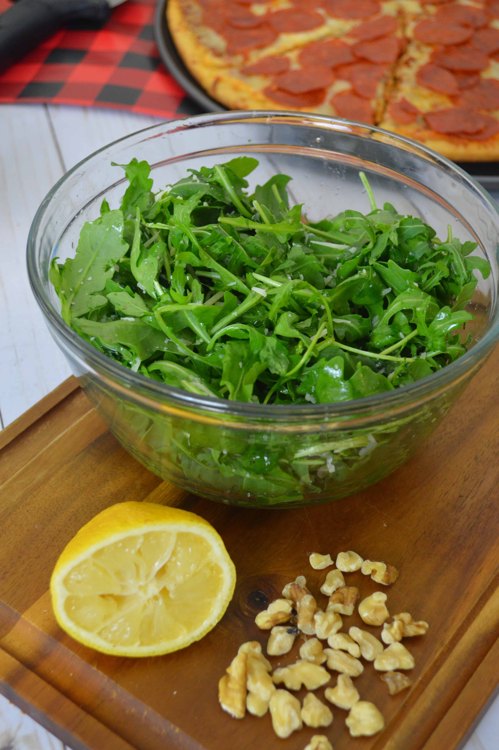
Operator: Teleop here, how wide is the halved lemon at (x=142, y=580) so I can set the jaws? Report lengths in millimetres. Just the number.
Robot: 59
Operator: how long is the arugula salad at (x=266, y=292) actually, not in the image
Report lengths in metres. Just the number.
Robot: 0.174
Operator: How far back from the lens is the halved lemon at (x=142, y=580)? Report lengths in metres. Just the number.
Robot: 0.377
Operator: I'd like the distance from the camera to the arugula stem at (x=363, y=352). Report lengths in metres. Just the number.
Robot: 0.387
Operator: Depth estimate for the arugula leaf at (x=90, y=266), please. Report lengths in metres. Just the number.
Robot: 0.409
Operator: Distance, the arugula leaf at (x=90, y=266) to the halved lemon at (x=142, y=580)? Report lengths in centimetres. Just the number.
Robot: 12.9
